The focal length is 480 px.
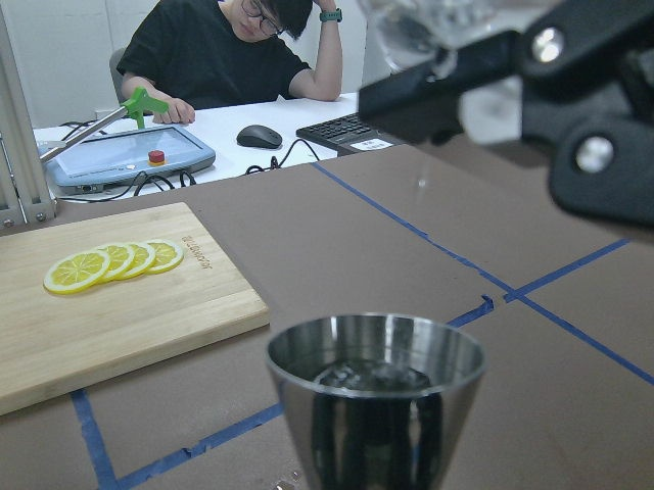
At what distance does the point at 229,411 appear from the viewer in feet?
1.125

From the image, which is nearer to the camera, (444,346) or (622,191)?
(622,191)

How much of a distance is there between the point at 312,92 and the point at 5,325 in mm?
1247

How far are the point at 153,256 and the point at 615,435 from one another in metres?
0.415

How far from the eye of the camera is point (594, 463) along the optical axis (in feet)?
1.060

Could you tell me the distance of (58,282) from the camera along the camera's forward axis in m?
0.423

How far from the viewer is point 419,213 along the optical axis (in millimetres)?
631

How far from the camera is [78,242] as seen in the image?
490 mm

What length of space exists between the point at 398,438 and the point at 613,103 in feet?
0.227

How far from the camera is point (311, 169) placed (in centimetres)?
73.8

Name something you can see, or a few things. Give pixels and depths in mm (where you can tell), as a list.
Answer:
- jigger [375, 398]: 90 mm
- glass cup [439, 22]

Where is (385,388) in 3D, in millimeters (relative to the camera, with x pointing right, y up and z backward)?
(16, -39, -132)

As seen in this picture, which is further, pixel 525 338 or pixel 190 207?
pixel 190 207

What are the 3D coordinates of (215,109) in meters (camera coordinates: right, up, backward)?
(-0.315, 0.387, -1.332)

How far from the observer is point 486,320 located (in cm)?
45.0

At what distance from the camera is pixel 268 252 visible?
1.733 feet

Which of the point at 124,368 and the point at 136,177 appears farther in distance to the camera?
the point at 136,177

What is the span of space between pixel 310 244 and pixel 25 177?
0.319 meters
